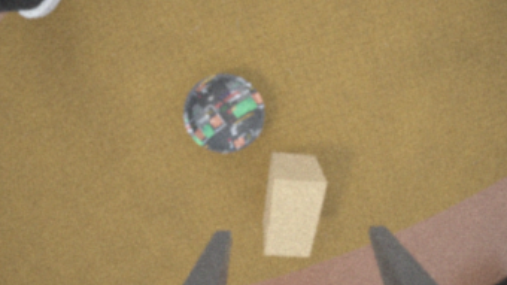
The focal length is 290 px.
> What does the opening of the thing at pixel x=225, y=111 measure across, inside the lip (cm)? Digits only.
8.5
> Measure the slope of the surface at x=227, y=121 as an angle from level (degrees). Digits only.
1
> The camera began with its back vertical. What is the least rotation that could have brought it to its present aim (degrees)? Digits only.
69
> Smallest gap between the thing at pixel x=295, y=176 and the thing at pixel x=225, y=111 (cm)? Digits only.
3.3
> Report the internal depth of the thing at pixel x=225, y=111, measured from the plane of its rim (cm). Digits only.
2.1
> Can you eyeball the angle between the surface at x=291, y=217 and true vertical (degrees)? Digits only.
90
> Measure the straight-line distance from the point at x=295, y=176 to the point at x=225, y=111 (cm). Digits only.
11.5
